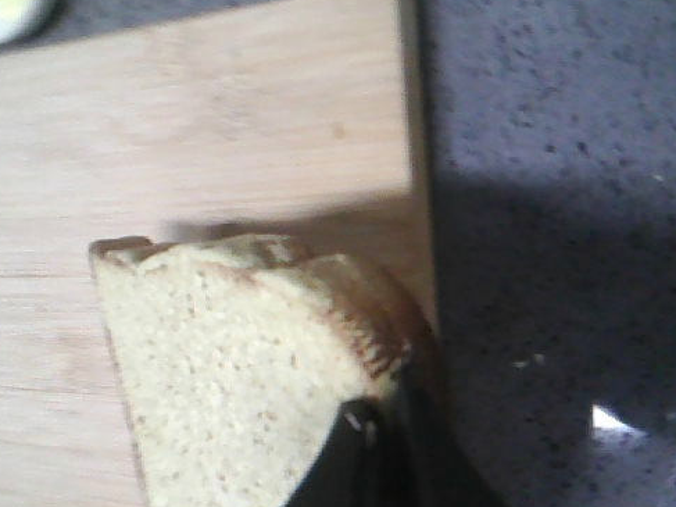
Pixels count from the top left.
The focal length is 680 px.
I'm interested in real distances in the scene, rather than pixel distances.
d(the point at 590,7, the point at 225,190) ... 13.1 centimeters
the point at 322,339 camera distance ... 12.5 centimeters
the point at 554,413 ↔ the point at 83,184 distance ... 19.0 centimeters
camera depth of the point at 357,361 ... 12.0 centimeters
